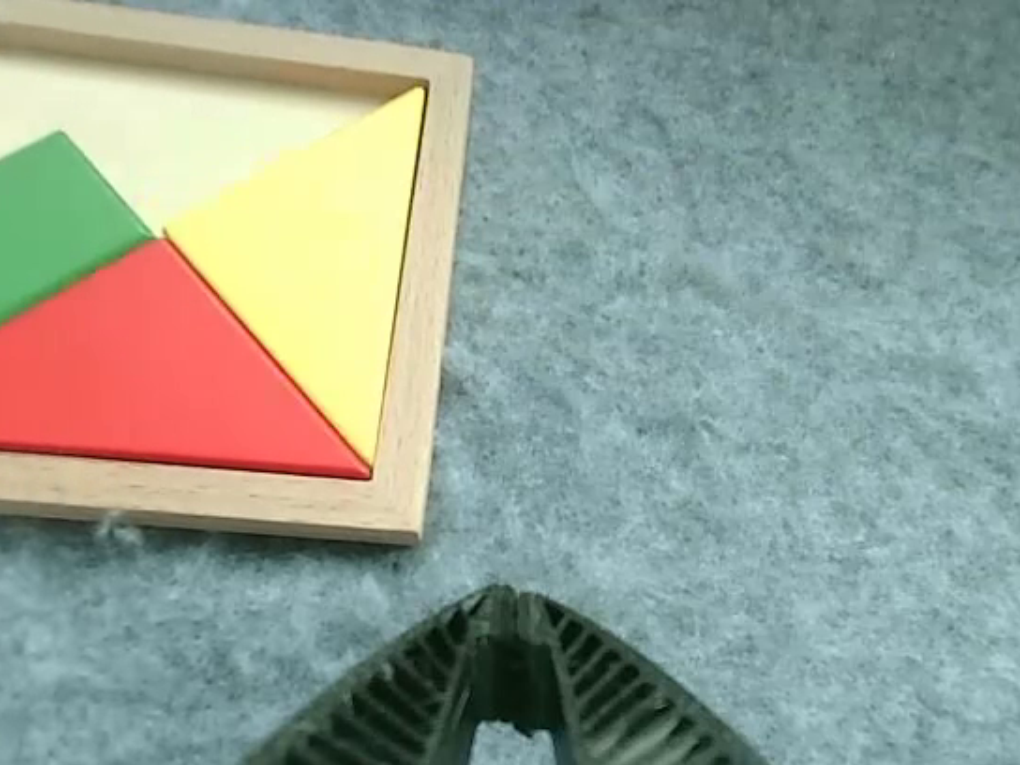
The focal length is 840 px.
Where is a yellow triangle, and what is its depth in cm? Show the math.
Position in the image: (297, 244)
Opposite edges: (176, 246), (397, 277)
Size in pixels = √((397 - 176)² + (277 - 246)²) = 223 px
True size ≈ 4.4 cm
Distance = focal length · true size / size in pixels = 840 · 4.4 / 223 = 16.6 cm
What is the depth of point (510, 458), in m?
0.176
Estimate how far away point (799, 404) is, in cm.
19.1
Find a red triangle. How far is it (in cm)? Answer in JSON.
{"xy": [130, 366], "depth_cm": 16.2}
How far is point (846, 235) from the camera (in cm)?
21.2
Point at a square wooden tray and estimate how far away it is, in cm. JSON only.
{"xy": [160, 75], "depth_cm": 19.8}
